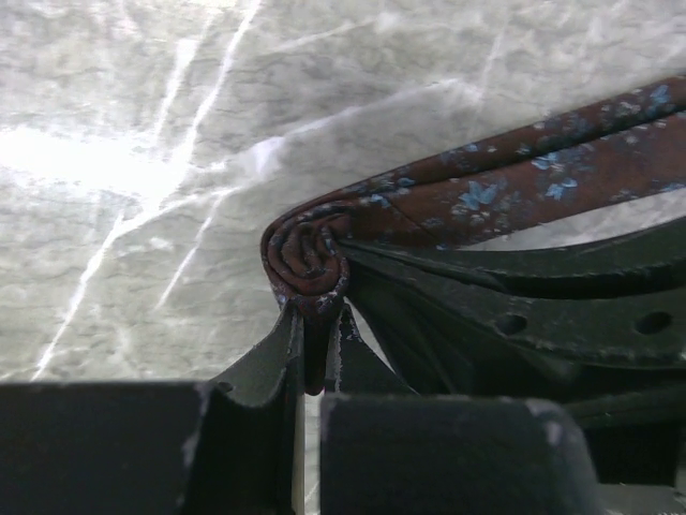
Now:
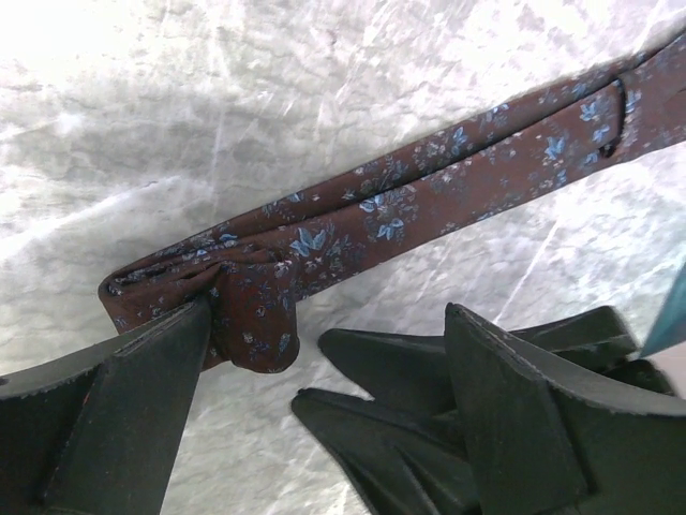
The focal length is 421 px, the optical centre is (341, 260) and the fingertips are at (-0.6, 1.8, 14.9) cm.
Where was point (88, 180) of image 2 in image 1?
[387, 75]
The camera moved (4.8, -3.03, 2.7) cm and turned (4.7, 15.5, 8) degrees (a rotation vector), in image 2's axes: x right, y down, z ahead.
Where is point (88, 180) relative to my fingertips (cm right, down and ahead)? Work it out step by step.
Same point in image 1: (387, 75)
Lens distortion: small
Without the rotation = (387, 75) rotated by (-4.7, -15.5, -8) degrees = (249, 116)
Parallax in x = 249 - 88 = 161 px
Pixels from centre = 249 - 341 = -92 px
Depth = (focal length * move right - pixels from centre * move ahead) / parallax = (421 * 4.8 - (-92) * 2.7) / 161 = (2020.8 - (-248.4)) / 161 = 2269.2 / 161 = 14.1 cm
Right of the camera = (x - centre x) * depth / focal length = (88 - 341) * 14.1 / 421 = -8.5 cm
Down from the camera = (y - centre y) * depth / focal length = (180 - 260) * 14.1 / 421 = -2.7 cm
Offset = (right, down, depth) - fingertips = (-8.5, -2.7, 14.1) - (-0.6, 1.8, 14.9) = (-7.9, -4.5, -0.8) cm
Between the fingers? no
